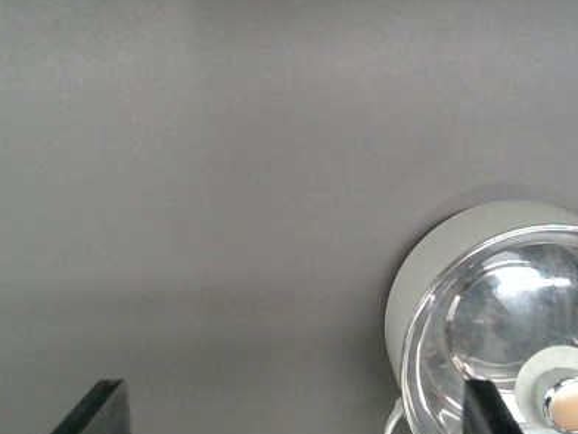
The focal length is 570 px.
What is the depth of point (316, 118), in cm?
56.8
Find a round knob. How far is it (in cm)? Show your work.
Position in the image: (575, 406)
Edges: (575, 378), (575, 433)
Span in pixels = 433 − 378 = 55 px
Real span ≈ 3.9 cm
Depth = focal length × real span ÷ span in pixels = 570 × 3.9 ÷ 55 = 40.4 cm
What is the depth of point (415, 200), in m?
0.578
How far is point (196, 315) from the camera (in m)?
0.596
